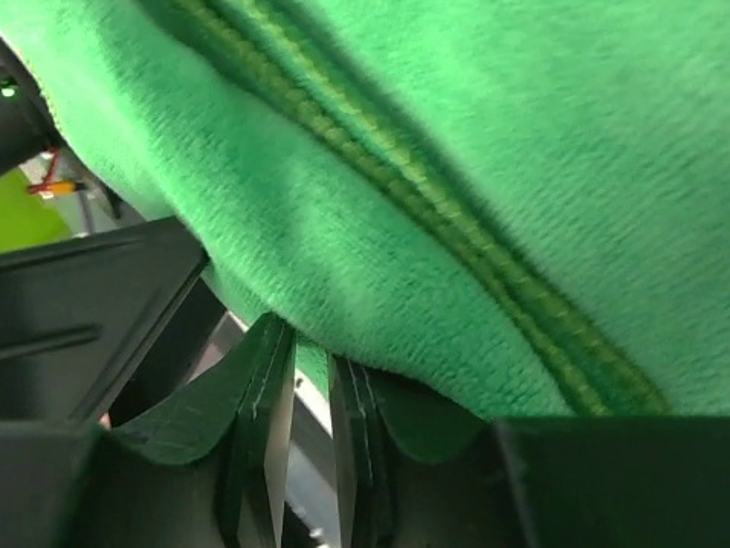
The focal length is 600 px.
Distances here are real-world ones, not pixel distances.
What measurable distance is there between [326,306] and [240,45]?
0.051m

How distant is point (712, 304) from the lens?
0.262 feet

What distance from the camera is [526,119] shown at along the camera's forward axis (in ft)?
0.269

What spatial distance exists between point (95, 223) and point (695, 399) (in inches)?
20.63

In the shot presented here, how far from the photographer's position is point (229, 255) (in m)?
0.110

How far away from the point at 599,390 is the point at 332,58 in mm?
70

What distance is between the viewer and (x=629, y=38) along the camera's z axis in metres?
0.066

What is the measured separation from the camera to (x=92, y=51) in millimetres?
108

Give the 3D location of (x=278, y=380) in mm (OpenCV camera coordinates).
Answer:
(-15, 18, 102)

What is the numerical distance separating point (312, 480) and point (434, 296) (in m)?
0.473

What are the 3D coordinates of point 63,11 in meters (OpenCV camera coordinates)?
(-0.058, -0.051, 0.108)

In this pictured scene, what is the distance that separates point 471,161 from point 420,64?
1.6 cm

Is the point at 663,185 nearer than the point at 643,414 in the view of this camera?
Yes

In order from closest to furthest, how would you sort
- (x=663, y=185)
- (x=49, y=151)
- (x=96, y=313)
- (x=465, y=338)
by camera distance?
1. (x=663, y=185)
2. (x=465, y=338)
3. (x=96, y=313)
4. (x=49, y=151)

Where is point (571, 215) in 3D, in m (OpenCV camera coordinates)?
(0.029, -0.008, 0.085)

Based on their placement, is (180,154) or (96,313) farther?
(96,313)

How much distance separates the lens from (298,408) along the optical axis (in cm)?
36.9

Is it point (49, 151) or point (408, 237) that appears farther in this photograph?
point (49, 151)

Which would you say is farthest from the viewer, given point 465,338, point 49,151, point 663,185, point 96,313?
point 49,151

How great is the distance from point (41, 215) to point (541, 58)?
4.018 ft

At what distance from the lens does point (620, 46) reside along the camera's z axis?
0.068 metres

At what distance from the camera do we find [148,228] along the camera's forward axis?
140 millimetres

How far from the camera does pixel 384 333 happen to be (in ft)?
0.330
